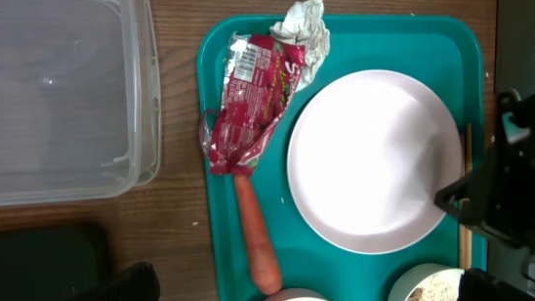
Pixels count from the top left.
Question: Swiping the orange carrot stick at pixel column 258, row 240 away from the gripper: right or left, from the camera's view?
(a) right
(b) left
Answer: b

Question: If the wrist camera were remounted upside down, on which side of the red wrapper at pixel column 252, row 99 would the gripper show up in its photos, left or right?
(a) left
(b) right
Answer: a

